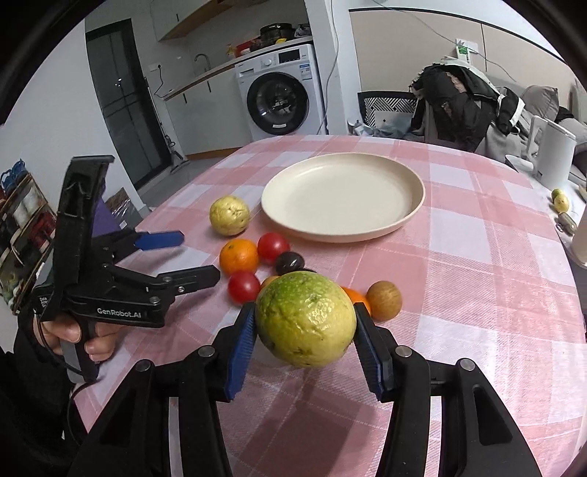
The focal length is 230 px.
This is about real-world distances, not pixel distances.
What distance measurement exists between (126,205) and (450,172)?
1.811 m

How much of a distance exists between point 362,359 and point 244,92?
6.522ft

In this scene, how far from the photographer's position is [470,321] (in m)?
0.136

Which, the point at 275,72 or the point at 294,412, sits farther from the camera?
the point at 275,72

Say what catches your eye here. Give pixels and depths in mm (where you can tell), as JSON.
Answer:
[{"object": "green-yellow guava", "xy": [305, 318], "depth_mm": 90}, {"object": "plate", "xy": [414, 205]}, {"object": "tablecloth", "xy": [477, 293], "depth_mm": 151}]

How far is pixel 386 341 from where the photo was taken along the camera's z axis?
82 mm

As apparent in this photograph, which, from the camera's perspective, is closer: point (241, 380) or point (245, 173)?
point (241, 380)

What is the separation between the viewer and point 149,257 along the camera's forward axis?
0.264 metres

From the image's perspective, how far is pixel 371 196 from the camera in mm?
270

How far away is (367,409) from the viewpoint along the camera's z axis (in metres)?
0.113

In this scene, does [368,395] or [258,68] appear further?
[258,68]

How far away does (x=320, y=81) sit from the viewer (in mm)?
1301

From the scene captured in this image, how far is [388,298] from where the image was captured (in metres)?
0.142

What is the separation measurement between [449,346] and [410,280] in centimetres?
6.7

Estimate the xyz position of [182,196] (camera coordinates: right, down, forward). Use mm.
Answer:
(-240, -112, 392)

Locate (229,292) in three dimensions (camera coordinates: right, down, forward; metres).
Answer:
(-0.061, 0.033, 0.178)

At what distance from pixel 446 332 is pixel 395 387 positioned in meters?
0.108

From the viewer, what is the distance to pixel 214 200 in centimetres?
34.4
